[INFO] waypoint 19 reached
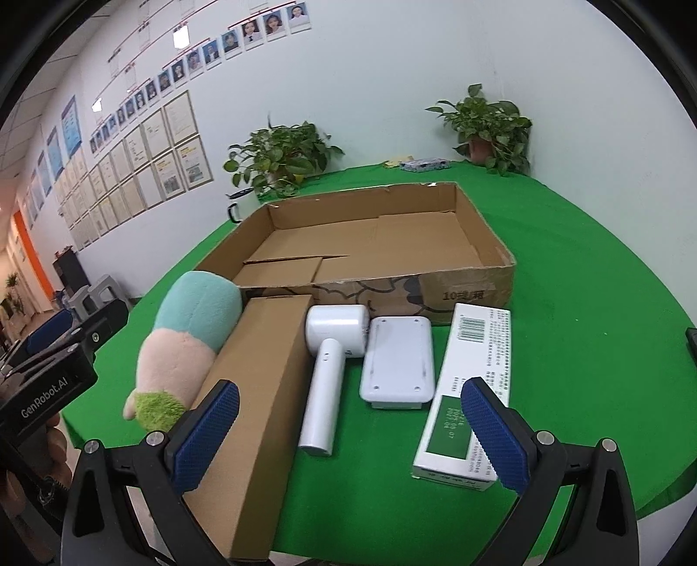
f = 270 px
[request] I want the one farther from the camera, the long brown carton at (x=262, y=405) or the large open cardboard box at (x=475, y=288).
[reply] The large open cardboard box.
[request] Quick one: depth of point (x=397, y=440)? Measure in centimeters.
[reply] 22.4cm.
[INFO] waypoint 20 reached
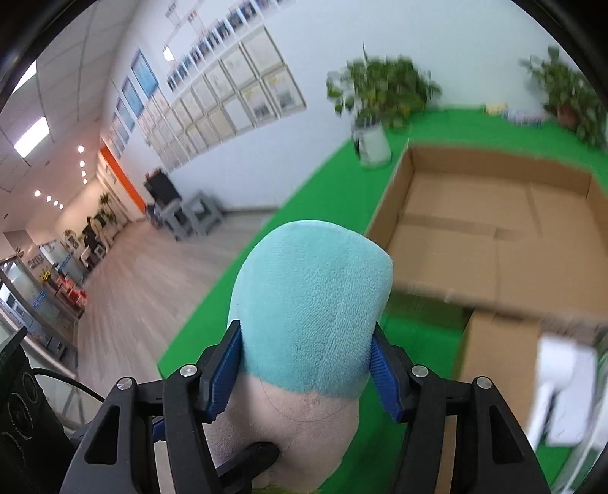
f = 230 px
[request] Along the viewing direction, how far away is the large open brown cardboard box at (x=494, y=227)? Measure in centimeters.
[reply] 28.9cm.
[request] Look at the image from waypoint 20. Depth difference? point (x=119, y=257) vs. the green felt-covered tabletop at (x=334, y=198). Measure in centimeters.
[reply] 354.9cm.
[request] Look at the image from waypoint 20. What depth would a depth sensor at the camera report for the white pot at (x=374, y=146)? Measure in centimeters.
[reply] 55.2cm.
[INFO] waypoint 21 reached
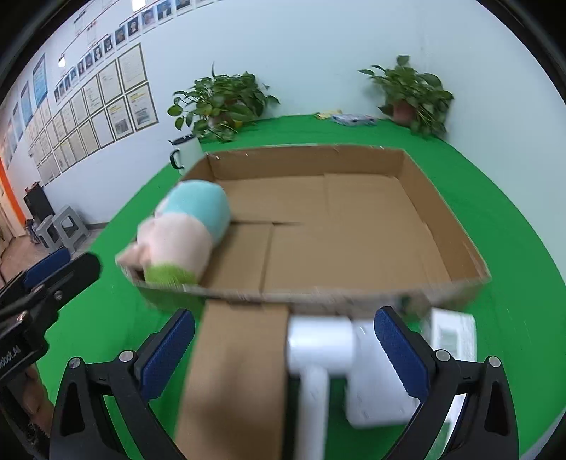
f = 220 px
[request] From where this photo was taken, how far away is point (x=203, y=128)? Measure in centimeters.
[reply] 76.9cm.
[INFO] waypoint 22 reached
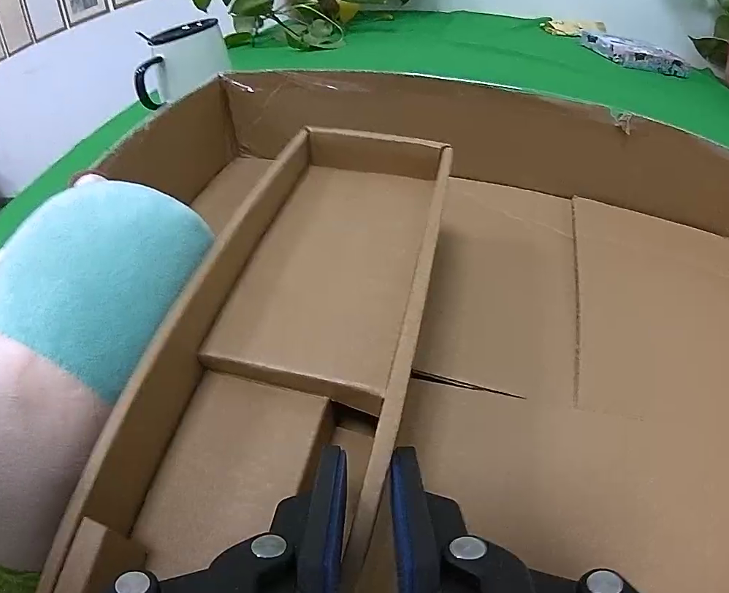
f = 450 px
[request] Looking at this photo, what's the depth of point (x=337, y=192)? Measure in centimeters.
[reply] 20.9cm.
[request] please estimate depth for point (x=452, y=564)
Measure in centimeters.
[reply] 6.7cm.
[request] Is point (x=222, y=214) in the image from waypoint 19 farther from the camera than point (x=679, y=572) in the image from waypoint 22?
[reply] Yes.
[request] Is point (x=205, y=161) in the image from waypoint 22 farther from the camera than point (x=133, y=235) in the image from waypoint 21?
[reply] No.
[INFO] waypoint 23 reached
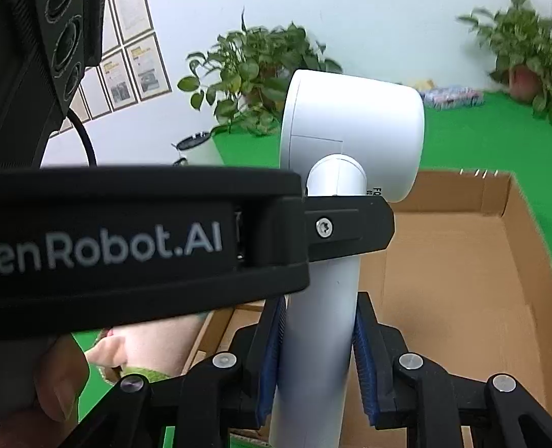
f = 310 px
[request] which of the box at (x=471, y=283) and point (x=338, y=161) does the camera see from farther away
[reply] The box at (x=471, y=283).
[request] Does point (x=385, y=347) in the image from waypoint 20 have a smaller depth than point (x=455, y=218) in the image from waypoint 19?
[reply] Yes.
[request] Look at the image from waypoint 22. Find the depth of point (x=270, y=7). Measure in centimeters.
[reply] 62.8cm.
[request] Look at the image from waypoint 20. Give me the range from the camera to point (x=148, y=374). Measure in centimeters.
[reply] 135.1cm.
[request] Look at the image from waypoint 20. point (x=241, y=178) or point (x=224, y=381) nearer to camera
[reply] Point (x=224, y=381).
